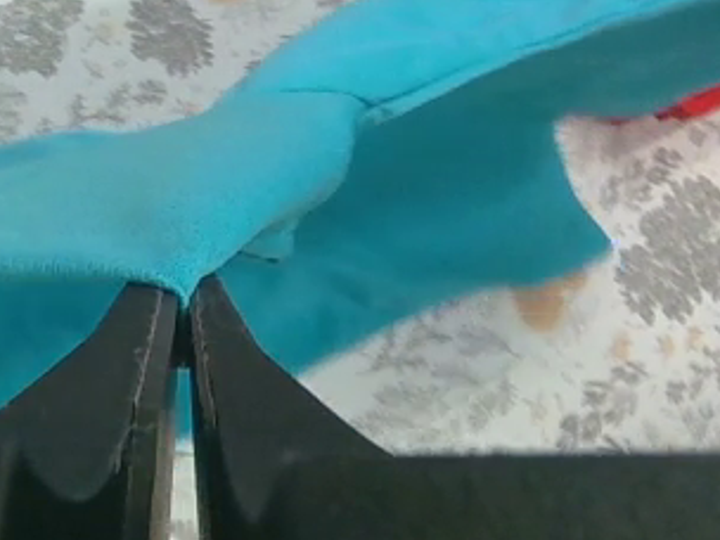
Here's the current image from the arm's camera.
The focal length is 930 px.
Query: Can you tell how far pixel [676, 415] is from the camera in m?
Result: 0.736 meters
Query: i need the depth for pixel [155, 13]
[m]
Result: 0.570 meters
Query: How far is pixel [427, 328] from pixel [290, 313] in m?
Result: 0.106 meters
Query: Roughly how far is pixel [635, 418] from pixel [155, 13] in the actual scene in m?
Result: 0.440 meters
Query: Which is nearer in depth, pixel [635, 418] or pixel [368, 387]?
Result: Pixel [368, 387]
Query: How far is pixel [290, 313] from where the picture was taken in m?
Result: 0.572 meters
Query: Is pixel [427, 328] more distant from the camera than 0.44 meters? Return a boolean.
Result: True
